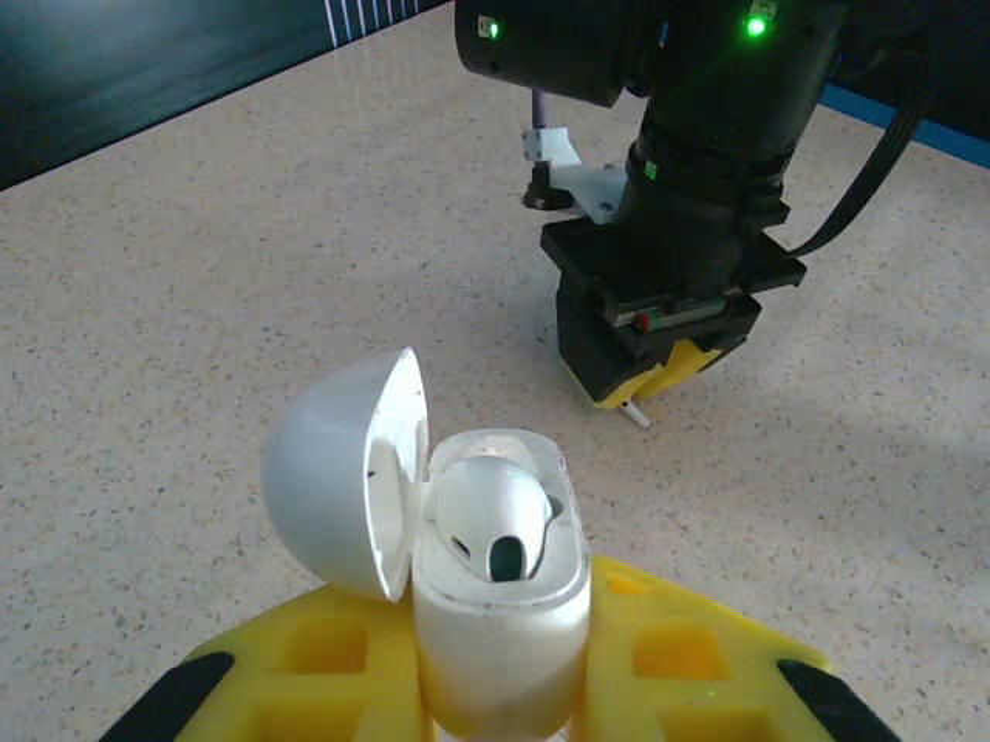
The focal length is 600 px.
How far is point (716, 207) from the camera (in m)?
0.221
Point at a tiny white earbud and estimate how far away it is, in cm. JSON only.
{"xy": [492, 510], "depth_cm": 7.2}
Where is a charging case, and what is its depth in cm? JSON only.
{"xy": [348, 467], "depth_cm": 6.7}
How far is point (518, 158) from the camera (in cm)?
47.8
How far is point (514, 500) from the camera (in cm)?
7.3
